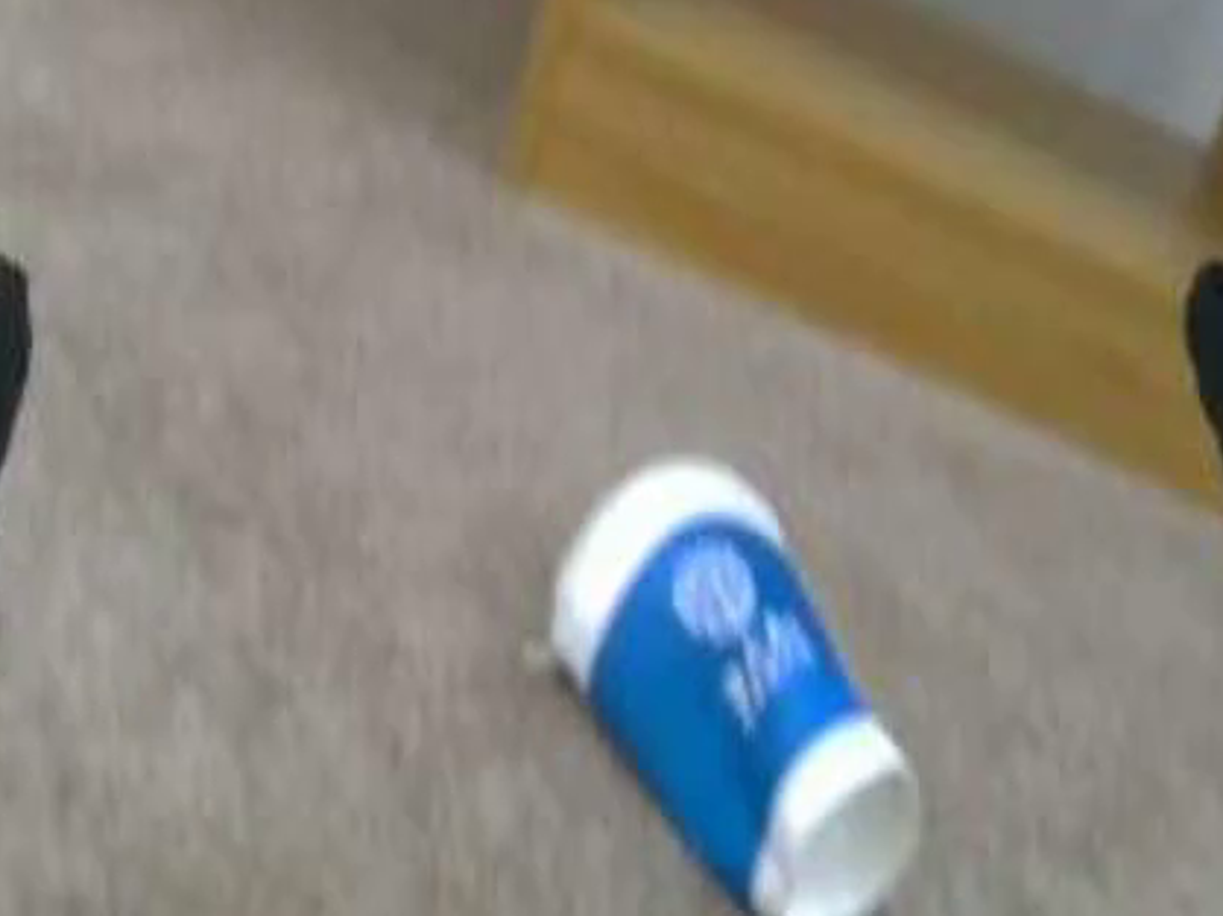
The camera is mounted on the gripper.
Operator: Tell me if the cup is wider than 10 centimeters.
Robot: No
